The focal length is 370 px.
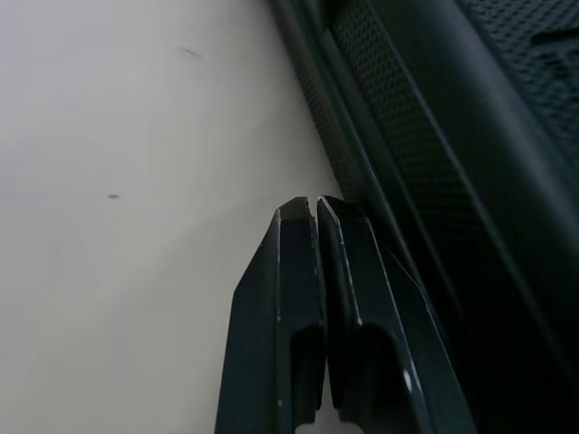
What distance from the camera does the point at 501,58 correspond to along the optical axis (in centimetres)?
6.7

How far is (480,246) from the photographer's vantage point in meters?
0.062

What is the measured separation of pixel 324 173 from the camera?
108 mm

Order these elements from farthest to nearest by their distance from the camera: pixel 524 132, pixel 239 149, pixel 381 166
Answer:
pixel 239 149
pixel 381 166
pixel 524 132

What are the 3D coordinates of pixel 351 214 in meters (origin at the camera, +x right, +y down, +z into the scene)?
(0.013, -0.001, 0.077)

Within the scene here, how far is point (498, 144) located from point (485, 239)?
0.052 feet

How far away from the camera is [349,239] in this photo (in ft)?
0.228

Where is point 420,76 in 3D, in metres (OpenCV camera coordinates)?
(0.025, -0.027, 0.070)

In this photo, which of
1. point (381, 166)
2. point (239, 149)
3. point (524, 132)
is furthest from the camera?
point (239, 149)

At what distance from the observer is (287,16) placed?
11.4 centimetres

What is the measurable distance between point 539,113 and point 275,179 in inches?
2.49

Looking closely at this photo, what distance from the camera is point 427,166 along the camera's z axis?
0.229ft

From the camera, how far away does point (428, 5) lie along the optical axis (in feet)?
0.231

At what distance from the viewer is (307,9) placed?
10.4 centimetres

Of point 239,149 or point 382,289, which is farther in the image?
point 239,149

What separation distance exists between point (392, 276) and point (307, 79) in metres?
0.072

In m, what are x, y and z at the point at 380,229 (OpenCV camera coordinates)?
(0.019, 0.003, 0.080)

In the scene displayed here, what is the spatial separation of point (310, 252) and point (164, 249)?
4.4 centimetres

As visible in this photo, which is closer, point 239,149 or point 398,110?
point 398,110

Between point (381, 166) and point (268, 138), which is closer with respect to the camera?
point (381, 166)

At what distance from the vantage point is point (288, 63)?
0.126 meters

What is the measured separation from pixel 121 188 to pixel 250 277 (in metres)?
0.056
